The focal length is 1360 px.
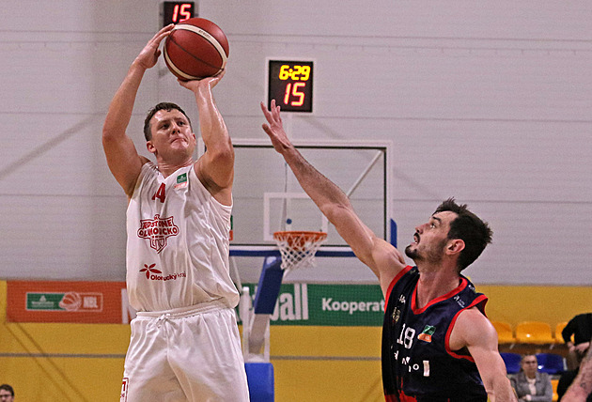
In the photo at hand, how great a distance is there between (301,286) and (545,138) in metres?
5.22

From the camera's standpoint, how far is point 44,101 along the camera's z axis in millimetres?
23437

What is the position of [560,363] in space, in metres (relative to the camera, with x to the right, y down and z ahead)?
(4.12, 2.52, 21.12)

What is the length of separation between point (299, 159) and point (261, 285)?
7.85 m

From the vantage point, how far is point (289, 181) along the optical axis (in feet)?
70.7

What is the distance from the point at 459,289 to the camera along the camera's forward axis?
7.27 metres

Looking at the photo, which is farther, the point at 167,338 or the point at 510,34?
the point at 510,34

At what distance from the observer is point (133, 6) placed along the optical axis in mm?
23687

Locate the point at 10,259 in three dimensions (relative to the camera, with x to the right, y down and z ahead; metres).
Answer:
(-4.74, 0.98, 22.58)

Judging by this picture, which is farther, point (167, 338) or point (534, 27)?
point (534, 27)

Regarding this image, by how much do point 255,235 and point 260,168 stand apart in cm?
525

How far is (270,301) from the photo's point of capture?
625 inches

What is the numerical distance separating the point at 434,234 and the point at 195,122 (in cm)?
1570

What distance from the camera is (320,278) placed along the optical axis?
22.5 meters

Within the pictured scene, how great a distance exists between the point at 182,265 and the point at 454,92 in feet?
56.2

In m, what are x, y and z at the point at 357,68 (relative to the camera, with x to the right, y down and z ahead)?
(1.08, -2.32, 23.70)

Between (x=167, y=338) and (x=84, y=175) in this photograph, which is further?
(x=84, y=175)

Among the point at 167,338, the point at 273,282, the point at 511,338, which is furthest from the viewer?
the point at 511,338

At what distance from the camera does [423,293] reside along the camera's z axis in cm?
738

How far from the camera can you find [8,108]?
23.4 metres

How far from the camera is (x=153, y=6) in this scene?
77.6ft

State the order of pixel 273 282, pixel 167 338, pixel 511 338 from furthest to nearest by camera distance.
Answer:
pixel 511 338 → pixel 273 282 → pixel 167 338

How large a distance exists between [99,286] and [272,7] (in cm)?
589
